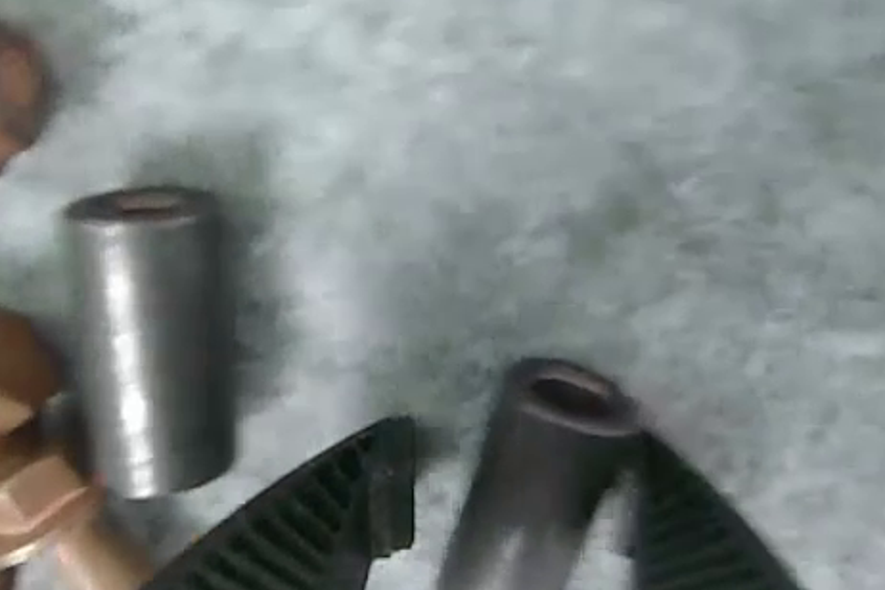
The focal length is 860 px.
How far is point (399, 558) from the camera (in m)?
0.128
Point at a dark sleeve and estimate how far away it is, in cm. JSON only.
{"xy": [533, 497], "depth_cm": 10.8}
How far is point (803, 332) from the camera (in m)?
0.115
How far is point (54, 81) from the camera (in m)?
0.104
